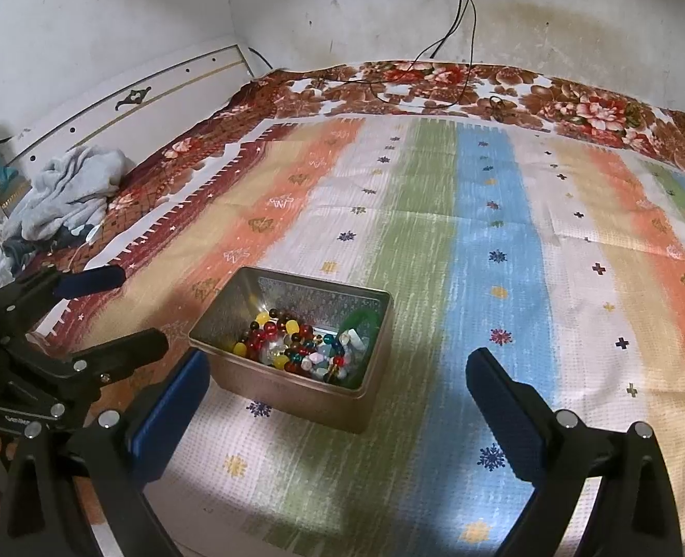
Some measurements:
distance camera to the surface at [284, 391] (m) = 0.21
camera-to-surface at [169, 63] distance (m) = 0.81
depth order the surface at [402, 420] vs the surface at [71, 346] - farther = surface at [71, 346]
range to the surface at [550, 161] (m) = 0.50
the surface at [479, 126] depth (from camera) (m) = 0.64
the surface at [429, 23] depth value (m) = 0.82
